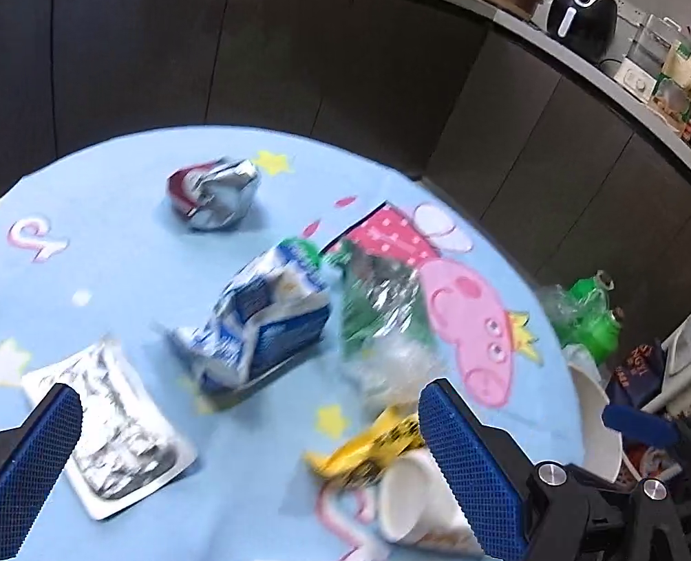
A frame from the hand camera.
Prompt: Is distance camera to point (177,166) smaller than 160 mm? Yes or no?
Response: no

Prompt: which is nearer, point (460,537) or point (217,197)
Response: The closer one is point (460,537).

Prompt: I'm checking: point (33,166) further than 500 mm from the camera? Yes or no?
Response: yes

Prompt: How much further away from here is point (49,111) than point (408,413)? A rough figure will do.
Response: 347 mm.

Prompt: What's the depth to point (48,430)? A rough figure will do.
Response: I'd estimate 76 mm.

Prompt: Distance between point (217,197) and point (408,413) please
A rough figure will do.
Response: I get 220 mm.

